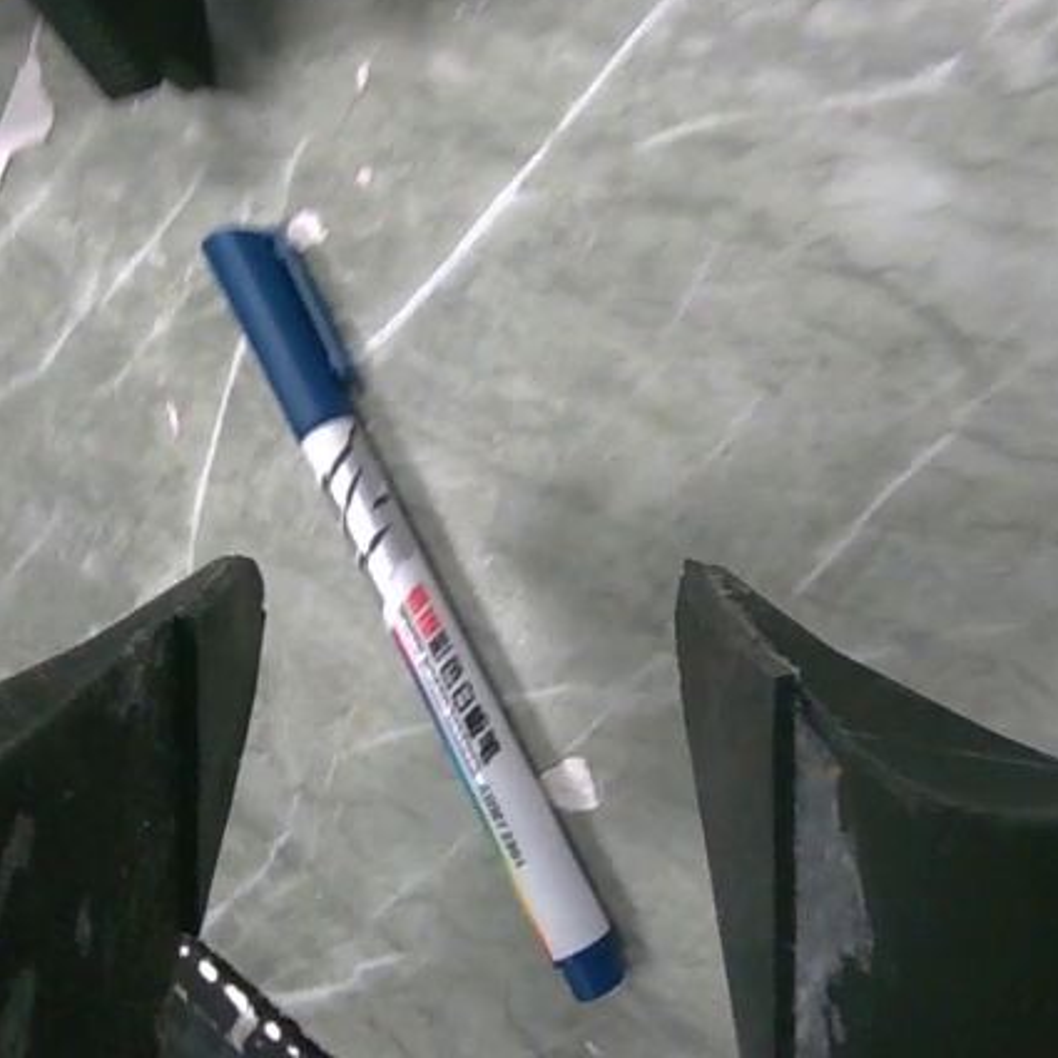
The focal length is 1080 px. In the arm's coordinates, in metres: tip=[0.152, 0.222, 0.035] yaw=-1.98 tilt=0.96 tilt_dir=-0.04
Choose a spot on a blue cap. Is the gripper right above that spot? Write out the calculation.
Blue cap: pixel (262, 275)
Where the gripper would land: (557, 572)
Error right in the image ≈ -0.052 m
Error up in the image ≈ 0.050 m
Image right, in the arm's axes = (cos(yaw), sin(yaw)) = (cos(-1.98), sin(-1.98)) = (-0.398, -0.917)
Image up, in the arm's axes = (-sin(yaw), cos(yaw)) = (0.917, -0.398)
Move = error right × image right + error up × image up = -0.052 × (-0.398, -0.917) + 0.050 × (0.917, -0.398) = (0.067, 0.028) m
Target = tip + move = (0.152, 0.222) + (0.067, 0.028) = (0.219, 0.250) m
Length of the move = √(0.067² + 0.028²) = 0.073 m
Lined up (within 0.02 m)? 0.073 ≥ 0.02, so no
